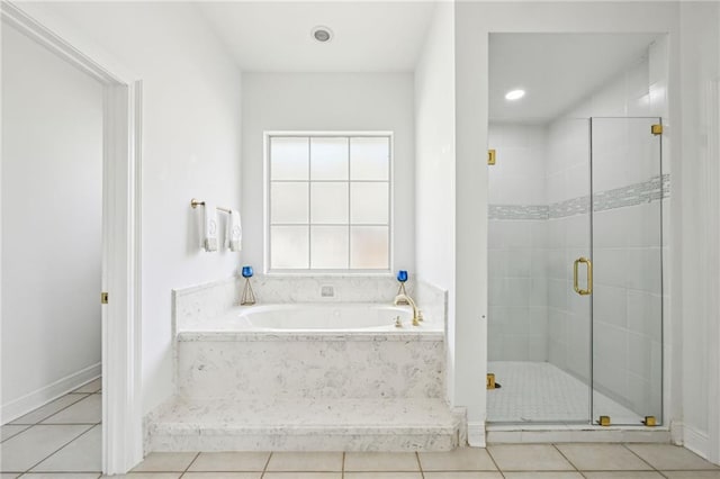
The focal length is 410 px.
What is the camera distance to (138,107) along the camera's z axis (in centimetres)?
203

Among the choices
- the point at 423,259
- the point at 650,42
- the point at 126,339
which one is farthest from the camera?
the point at 423,259

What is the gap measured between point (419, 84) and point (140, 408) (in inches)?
117

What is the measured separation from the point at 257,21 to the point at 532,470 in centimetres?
316

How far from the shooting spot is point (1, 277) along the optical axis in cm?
250

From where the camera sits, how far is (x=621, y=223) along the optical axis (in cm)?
236

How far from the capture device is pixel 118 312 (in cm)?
193

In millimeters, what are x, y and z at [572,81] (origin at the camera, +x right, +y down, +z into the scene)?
(1357, -1012, 2629)

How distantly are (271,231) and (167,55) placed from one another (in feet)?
6.04

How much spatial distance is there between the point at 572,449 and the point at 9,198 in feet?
11.8

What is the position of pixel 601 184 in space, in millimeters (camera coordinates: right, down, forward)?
(1387, -314, 2361)

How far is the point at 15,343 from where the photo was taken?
257 cm

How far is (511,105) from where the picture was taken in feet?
7.89

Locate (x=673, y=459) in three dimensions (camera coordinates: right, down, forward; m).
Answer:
(1.58, 1.11, 2.07)

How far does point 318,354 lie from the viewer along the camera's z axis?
8.06ft

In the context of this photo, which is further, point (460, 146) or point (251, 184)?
point (251, 184)

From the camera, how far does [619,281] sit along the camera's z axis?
236 centimetres

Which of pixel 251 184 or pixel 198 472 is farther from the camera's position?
pixel 251 184

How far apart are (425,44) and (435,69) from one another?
0.50 m

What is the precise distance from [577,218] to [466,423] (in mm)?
1303

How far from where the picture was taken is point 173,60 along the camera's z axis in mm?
2361

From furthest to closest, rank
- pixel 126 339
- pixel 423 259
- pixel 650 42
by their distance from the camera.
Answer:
1. pixel 423 259
2. pixel 650 42
3. pixel 126 339

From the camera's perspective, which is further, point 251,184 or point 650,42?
point 251,184
